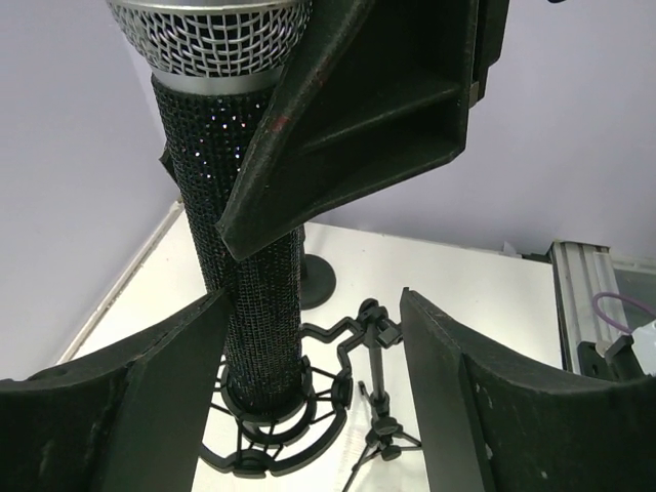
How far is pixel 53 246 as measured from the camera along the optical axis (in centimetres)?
57.3

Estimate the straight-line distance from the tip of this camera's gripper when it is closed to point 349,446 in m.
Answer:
0.428

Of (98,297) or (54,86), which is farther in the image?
(98,297)

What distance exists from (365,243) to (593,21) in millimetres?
448

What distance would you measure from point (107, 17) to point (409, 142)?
0.661 metres

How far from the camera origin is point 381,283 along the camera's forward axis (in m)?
0.676

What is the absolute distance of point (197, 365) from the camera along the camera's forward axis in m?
0.114

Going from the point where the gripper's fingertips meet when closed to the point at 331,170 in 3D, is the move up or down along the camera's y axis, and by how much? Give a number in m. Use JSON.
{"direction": "up", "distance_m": 0.043}

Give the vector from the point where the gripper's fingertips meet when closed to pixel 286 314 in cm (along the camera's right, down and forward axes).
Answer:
(-1.2, 0.7, 1.6)

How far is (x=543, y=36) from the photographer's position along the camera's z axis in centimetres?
49.2

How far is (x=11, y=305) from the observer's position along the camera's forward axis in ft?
1.723

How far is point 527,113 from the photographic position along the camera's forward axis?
565 mm

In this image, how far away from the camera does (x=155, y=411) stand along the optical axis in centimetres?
8.8

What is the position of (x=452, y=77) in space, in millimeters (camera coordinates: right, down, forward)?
(35, -49, 114)

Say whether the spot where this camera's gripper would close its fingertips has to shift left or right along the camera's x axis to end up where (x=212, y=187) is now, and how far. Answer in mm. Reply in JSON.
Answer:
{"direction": "left", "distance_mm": 28}

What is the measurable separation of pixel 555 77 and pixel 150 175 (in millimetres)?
679

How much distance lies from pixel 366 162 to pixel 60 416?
0.103 m

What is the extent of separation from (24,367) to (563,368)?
76.1 cm

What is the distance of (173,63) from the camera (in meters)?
0.093

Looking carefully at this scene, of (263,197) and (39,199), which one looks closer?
(263,197)

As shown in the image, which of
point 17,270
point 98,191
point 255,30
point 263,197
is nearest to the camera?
point 255,30

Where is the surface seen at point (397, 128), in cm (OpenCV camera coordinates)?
(2.2, -4.1, 13.4)

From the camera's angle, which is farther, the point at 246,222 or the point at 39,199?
the point at 39,199

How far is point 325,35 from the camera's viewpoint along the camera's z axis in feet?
0.302

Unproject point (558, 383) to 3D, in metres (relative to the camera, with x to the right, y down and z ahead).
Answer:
(0.037, 0.021, 0.064)

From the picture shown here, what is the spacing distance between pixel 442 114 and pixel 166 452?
0.393ft

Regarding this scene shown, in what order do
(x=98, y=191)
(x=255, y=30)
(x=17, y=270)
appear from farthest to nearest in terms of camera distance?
(x=98, y=191) → (x=17, y=270) → (x=255, y=30)
